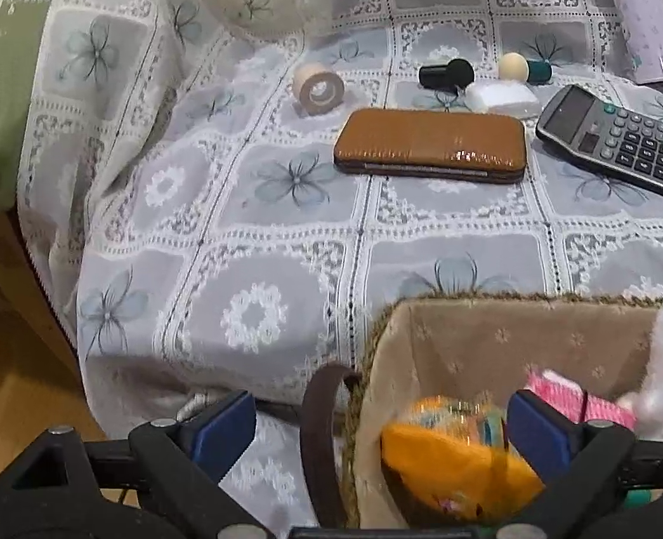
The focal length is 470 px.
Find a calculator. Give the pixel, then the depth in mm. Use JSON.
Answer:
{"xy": [627, 139], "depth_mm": 333}

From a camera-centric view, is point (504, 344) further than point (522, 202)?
No

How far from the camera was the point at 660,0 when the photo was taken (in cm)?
37.5

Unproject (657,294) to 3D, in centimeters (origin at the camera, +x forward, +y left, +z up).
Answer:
(24.0, -19.9, -1.4)

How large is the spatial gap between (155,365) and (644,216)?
1.167ft

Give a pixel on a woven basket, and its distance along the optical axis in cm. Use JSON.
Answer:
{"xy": [507, 300], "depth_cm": 24.9}

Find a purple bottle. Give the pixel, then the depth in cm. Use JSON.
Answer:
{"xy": [638, 5], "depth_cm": 38.3}

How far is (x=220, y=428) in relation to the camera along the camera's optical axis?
112 millimetres

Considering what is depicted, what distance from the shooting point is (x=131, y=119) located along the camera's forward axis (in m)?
0.426

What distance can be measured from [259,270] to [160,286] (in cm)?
8.0

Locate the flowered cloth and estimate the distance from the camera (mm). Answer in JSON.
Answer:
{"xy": [253, 227], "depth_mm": 341}

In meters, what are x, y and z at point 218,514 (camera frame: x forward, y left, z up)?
(0.065, 0.018, -0.037)

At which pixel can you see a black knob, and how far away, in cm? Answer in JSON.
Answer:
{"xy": [446, 75], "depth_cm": 44.2}

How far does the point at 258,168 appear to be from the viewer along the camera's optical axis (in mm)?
393

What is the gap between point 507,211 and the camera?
30.2 cm

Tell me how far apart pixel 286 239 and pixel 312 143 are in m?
0.126

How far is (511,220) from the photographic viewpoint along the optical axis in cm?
29.3

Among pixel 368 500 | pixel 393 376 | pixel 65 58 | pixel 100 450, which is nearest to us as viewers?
pixel 100 450

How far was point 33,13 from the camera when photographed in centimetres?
34.7

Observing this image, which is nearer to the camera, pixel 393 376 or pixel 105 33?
pixel 393 376

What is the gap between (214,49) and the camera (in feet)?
1.832

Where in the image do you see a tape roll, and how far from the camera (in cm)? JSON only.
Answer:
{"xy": [316, 89], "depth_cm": 45.6}

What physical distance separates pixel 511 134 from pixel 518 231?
0.355 ft
